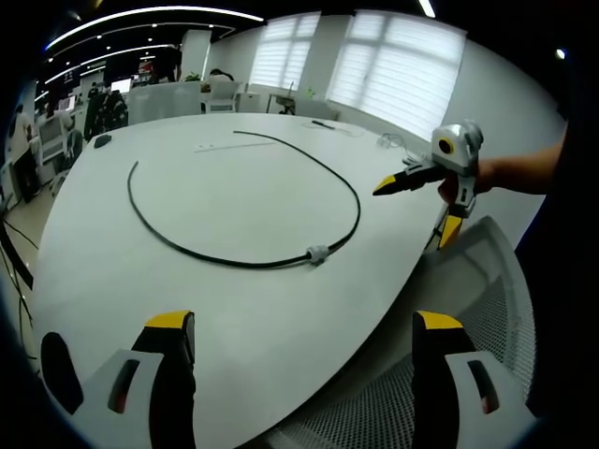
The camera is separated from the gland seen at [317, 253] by 27.2 cm.
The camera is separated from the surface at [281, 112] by 305.0 cm.
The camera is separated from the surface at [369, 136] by 156.0 cm.
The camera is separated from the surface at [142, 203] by 27.2 cm.
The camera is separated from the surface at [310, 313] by 21.5 cm.
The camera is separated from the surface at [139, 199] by 27.6 cm.
